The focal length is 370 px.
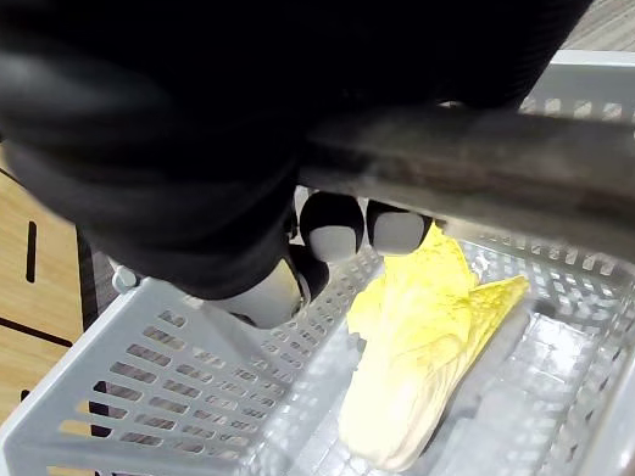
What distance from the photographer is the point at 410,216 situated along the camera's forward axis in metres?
0.09

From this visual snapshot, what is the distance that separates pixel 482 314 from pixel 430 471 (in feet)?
0.40

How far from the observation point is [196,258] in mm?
70

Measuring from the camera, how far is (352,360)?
1.068ft

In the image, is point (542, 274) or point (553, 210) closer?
point (553, 210)

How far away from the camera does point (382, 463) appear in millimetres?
252

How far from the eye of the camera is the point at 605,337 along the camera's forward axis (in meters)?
0.25

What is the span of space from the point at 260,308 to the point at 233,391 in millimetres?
224

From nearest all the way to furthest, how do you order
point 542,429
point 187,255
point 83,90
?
point 83,90
point 187,255
point 542,429

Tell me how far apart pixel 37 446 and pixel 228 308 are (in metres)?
0.21

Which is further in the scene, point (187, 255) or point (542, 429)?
point (542, 429)

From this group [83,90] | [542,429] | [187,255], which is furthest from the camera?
[542,429]

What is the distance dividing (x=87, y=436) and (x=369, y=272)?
238mm

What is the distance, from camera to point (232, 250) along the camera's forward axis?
7.0cm

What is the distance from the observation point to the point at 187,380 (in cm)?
26.6

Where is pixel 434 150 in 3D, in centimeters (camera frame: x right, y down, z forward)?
(1.7, -1.3, 5.3)

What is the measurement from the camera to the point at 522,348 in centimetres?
27.4

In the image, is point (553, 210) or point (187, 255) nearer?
point (553, 210)

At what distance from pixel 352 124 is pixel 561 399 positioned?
28.4 centimetres

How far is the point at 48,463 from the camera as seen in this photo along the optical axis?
21.3 cm

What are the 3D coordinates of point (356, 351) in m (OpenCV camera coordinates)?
(0.036, 0.103, 0.327)

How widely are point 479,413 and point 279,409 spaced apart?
17.1cm

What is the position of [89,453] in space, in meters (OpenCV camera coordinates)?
(-0.140, 0.133, 0.224)
